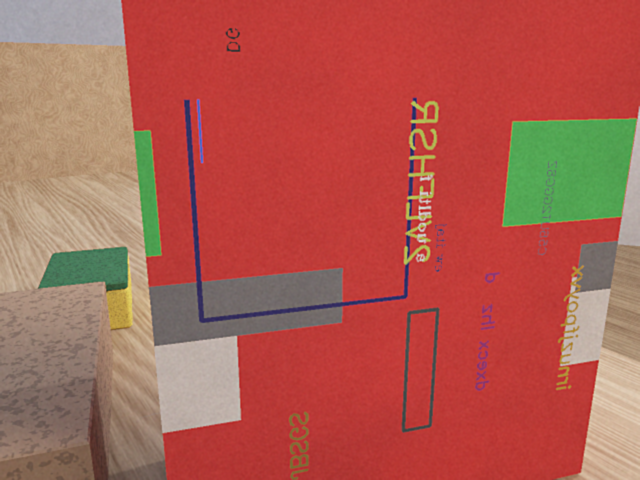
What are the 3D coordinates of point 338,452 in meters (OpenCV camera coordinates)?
(0.007, 0.078, 0.199)

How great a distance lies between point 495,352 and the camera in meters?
0.207

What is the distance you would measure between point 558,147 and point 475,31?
5.2 centimetres

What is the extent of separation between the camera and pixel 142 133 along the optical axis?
0.150 metres

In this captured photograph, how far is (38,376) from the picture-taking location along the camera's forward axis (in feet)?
0.737

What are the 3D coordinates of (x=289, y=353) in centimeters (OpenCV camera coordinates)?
(-1.0, 3.8, 18.2)

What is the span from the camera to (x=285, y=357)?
0.597ft

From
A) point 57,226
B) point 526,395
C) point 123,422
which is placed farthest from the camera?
point 57,226

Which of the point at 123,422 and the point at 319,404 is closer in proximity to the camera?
the point at 319,404

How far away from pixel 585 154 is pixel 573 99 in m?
0.021

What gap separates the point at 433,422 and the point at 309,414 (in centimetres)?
5.0

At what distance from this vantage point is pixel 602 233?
20.6 cm

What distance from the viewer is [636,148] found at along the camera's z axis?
301.8 cm

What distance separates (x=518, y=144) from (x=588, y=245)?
0.172 ft

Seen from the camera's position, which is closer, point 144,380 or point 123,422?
point 123,422

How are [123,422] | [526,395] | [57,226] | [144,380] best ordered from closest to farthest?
[526,395]
[123,422]
[144,380]
[57,226]

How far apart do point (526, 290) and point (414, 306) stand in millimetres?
46

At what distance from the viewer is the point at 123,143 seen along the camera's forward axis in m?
1.021

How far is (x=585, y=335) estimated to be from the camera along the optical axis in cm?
21.7

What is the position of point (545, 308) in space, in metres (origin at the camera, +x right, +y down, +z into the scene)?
(0.086, 0.026, 0.208)

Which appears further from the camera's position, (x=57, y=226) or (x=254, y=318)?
(x=57, y=226)

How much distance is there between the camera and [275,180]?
0.165 metres

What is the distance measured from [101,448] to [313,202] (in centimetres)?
13.9
